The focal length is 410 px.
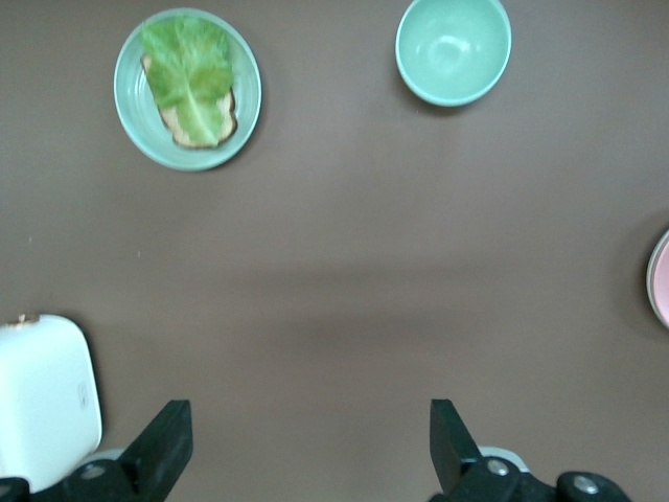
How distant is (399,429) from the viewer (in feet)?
2.034

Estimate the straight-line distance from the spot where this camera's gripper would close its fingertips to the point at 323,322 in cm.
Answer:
43.5

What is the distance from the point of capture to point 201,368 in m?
0.624

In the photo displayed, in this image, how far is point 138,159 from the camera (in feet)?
1.880

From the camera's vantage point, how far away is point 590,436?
1.977 ft

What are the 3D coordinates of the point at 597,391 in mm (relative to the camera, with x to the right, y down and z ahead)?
(381, 200, 589)

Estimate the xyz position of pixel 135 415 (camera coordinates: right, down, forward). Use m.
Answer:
(-0.326, 0.257, 0.646)

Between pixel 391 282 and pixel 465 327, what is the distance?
4.99 inches

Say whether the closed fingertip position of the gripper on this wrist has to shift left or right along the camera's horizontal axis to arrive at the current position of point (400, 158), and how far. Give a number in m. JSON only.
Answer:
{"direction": "right", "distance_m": 0.096}

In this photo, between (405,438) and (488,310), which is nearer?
(488,310)

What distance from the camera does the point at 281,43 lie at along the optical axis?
1.752ft

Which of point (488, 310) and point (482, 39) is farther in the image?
point (488, 310)

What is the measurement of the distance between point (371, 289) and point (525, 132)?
296 mm

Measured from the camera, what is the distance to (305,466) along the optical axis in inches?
25.27

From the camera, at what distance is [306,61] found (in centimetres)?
53.6

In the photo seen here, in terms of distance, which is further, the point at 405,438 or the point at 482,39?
the point at 405,438

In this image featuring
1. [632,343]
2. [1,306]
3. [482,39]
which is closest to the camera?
[482,39]

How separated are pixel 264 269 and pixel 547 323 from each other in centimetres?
41.3

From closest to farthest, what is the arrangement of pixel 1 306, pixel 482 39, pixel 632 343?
pixel 482 39 < pixel 632 343 < pixel 1 306

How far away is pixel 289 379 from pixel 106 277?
0.316 metres

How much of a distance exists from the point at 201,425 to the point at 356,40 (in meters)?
0.613

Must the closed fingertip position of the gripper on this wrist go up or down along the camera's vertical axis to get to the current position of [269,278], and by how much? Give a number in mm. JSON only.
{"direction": "up", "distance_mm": 29}

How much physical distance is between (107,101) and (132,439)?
52.3cm

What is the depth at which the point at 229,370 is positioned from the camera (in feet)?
2.038

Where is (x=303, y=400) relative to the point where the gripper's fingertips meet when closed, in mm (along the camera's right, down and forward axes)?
(-42, 160, 457)

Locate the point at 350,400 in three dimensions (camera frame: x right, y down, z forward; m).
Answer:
(0.019, 0.220, 0.616)

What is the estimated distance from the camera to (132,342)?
24.55 inches
